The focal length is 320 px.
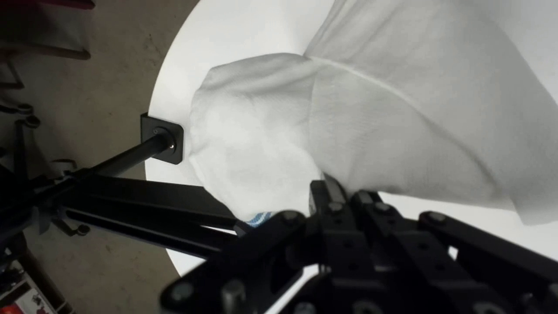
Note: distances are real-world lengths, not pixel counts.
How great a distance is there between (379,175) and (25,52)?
1.572m

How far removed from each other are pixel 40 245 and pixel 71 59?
142.8 cm

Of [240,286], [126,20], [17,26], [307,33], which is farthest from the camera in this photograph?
[17,26]

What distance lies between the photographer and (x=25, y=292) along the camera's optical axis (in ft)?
7.334

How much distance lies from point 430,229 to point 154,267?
2107mm

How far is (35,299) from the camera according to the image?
7.416ft

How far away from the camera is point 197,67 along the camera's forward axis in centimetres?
52.0

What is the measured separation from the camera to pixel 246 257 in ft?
0.322

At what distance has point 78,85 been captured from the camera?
5.346 ft

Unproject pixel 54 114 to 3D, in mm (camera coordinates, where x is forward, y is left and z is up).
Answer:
(1759, 1233, 238)

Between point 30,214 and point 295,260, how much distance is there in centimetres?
33.9

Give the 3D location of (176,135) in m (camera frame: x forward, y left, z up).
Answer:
(0.574, 0.184, 0.039)

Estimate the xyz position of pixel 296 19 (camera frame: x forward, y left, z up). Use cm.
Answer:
(45.0, -2.4, 19.4)

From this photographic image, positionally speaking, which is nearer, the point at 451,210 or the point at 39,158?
the point at 451,210

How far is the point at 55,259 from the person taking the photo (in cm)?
224.6

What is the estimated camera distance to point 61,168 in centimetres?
42.6

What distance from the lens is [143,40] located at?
1414mm

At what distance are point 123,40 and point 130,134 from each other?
0.460 metres

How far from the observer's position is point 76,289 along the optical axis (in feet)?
7.564

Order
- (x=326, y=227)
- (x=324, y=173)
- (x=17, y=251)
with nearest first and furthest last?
(x=326, y=227) < (x=324, y=173) < (x=17, y=251)

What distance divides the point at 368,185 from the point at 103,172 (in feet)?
1.320

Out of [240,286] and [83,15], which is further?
[83,15]
